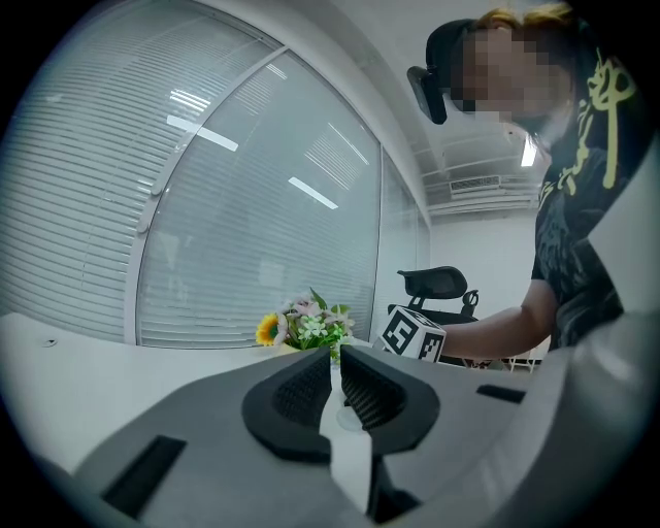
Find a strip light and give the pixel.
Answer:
(531,153)

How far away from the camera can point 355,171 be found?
2.873 ft

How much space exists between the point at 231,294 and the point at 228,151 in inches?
17.59

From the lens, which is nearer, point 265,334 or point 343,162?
point 265,334

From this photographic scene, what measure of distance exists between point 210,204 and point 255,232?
0.155m

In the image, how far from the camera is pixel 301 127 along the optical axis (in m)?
0.578

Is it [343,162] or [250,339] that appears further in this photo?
[343,162]

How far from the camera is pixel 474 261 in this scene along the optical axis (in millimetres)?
2187

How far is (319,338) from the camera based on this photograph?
0.976 feet

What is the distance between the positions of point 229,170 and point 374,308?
102.1 cm

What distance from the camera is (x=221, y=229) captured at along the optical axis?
0.380 m

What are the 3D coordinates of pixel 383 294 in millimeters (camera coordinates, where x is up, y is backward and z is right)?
(-205, -1065, 371)

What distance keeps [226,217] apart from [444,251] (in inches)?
130.18

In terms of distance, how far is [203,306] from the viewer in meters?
0.340

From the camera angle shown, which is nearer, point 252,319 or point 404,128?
point 252,319

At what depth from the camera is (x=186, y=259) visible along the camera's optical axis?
310 millimetres

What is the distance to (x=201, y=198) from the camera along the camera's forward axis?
33.2 centimetres

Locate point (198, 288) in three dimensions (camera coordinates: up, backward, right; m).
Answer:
(-0.059, -0.333, -0.345)
